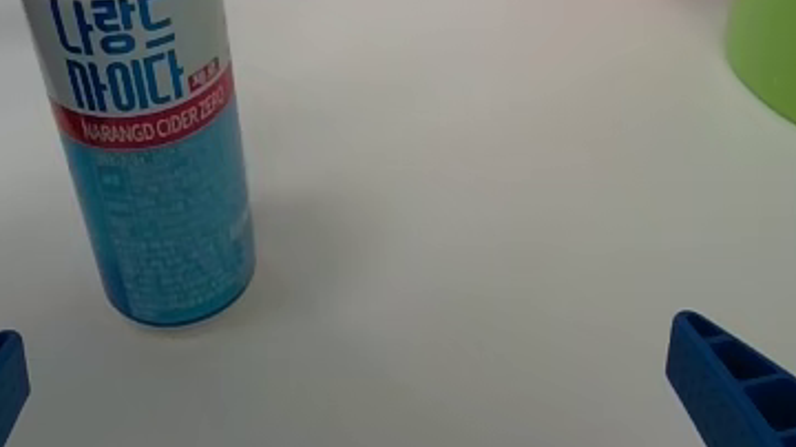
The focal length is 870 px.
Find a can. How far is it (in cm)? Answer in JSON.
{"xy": [129, 23], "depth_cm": 20.8}
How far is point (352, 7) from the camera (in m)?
0.440
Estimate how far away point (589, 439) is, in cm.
24.5
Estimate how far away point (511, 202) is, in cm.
32.4
